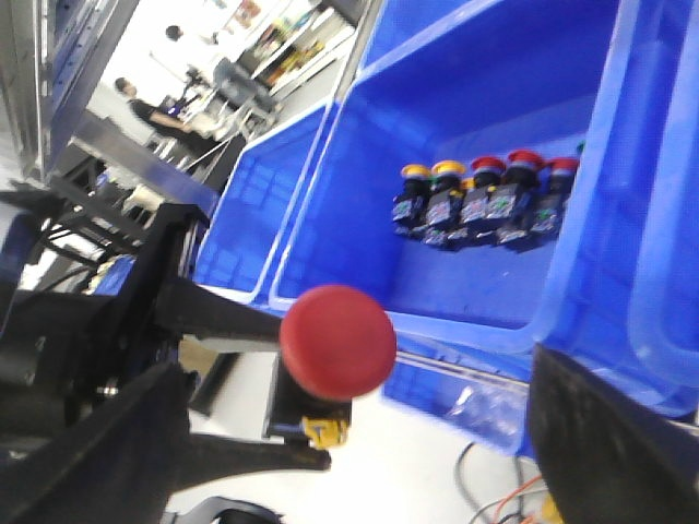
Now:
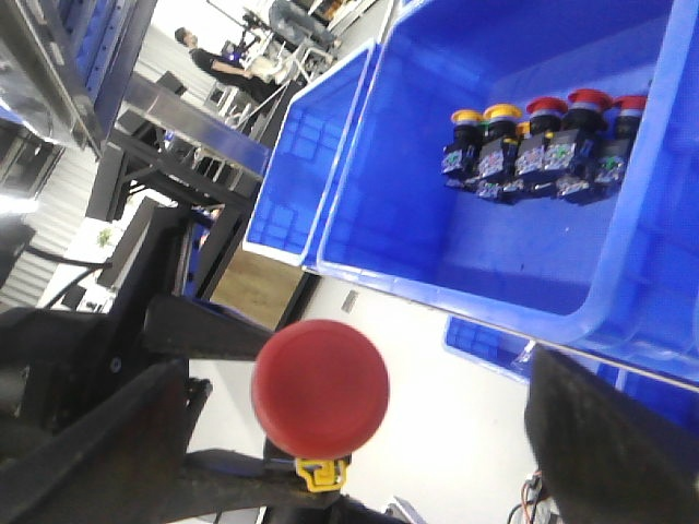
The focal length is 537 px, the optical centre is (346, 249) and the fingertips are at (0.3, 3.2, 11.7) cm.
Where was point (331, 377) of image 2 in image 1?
[351, 331]
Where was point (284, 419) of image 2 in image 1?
[312, 364]
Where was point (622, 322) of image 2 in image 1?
[565, 337]
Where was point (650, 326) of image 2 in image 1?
[588, 343]
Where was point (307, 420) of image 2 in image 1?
[331, 365]
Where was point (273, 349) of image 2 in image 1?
[302, 307]
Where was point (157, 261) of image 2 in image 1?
[163, 251]
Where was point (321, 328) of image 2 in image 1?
[341, 292]
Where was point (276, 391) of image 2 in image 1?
[304, 341]
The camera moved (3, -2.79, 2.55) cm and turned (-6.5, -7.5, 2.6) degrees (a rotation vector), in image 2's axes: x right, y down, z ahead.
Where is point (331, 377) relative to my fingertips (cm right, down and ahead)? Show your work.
In image 1: (351, 331)
Lens distortion: small
Without the rotation = (351, 331) rotated by (6.5, 7.5, -2.6) degrees = (424, 268)
Shift in y = 268 - 377 = -109 px
Pixels from centre = 268 - 249 = 19 px
Depth = (focal length * move down - pixels from centre * move ahead) / shift = (537 * (-2.79) - 19 * 2.55) / (-109) = (-1498.23 - 48.45) / (-109) = -1546.68 / (-109) = 14.2 cm
Right of the camera = (x - centre x) * depth / focal length = (331 - 346) * 14.2 / 537 = -0.4 cm
Down from the camera = (y - centre y) * depth / focal length = (377 - 249) * 14.2 / 537 = 3.4 cm
From the fingertips = (right, down, depth) - fingertips = (-0.4, 3.4, 14.2) - (0.3, 3.2, 11.7) = (-0.7, 0.2, 2.5) cm
Would the fingertips close on that exact spot? no
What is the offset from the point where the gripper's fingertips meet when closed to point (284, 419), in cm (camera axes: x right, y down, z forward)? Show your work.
In image 1: (312, 364)
Lens distortion: small
Without the rotation = (312, 364) rotated by (6.5, 7.5, -2.6) degrees = (386, 301)
Shift in y = 301 - 419 = -118 px
Pixels from centre = 301 - 249 = 52 px
Depth = (focal length * move down - pixels from centre * move ahead) / shift = (537 * (-2.79) - 52 * 2.55) / (-118) = (-1498.23 - 132.6) / (-118) = -1630.83 / (-118) = 13.8 cm
Right of the camera = (x - centre x) * depth / focal length = (284 - 346) * 13.8 / 537 = -1.6 cm
Down from the camera = (y - centre y) * depth / focal length = (419 - 249) * 13.8 / 537 = 4.4 cm
From the fingertips = (right, down, depth) - fingertips = (-1.6, 4.4, 13.8) - (0.3, 3.2, 11.7) = (-1.9, 1.2, 2.1) cm
Would the fingertips close on that exact spot? no
